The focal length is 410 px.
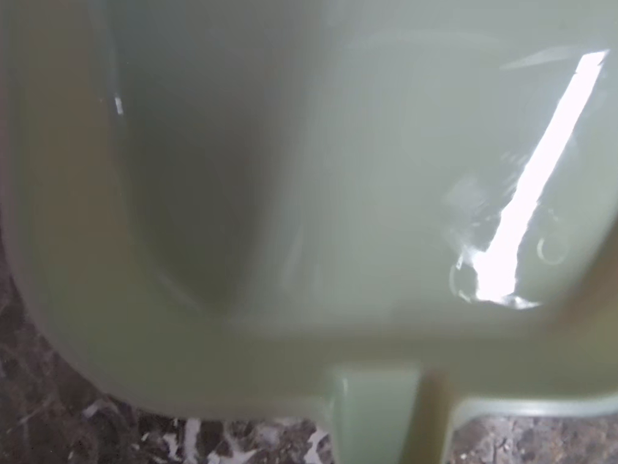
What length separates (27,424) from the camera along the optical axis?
183 millimetres

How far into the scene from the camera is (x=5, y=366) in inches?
7.07

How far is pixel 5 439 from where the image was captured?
0.189 meters

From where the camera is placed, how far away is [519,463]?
4.81 inches

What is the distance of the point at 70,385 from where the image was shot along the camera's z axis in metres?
0.172

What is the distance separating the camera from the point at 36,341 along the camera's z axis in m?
0.172

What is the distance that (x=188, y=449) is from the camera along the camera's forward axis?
0.162m

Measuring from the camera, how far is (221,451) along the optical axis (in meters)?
0.158
